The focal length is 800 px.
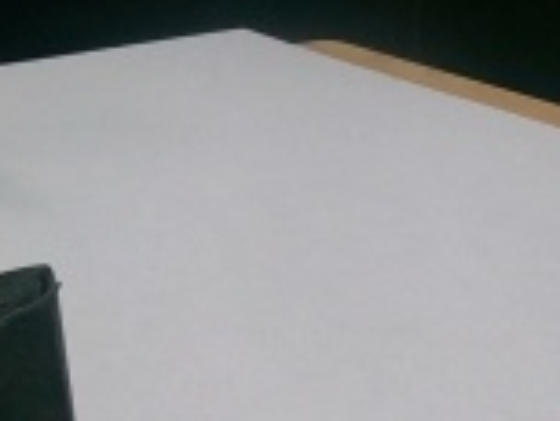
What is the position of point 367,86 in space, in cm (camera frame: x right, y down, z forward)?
(6.6, -9.1, 58.3)

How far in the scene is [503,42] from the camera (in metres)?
1.699

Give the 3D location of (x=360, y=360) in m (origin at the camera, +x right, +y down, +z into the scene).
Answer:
(0.028, 0.052, 0.274)

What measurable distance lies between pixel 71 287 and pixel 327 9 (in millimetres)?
1264

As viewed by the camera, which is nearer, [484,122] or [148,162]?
[148,162]

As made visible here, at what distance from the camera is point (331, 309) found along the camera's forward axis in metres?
0.306

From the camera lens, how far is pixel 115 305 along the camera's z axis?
0.311m

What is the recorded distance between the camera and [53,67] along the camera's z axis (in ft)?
2.029

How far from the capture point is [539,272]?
32.8 cm

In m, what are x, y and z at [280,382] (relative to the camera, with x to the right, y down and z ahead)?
(0.001, 0.057, 0.264)

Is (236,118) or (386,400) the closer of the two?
(386,400)

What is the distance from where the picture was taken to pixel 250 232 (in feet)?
1.200

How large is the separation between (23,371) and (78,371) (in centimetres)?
20.1

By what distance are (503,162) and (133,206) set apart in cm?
20.4

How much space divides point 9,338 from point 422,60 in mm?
1637

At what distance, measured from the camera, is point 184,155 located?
45.5cm

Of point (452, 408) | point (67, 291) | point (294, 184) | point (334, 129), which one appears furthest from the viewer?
point (334, 129)

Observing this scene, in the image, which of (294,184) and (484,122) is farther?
(484,122)

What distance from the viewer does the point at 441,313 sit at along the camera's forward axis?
30.0 cm

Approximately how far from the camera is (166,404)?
25.5 centimetres

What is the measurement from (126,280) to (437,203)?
0.519 ft

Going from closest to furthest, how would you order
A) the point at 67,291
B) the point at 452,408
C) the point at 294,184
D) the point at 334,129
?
the point at 452,408 → the point at 67,291 → the point at 294,184 → the point at 334,129

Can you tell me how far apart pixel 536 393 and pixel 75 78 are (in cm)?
43.7
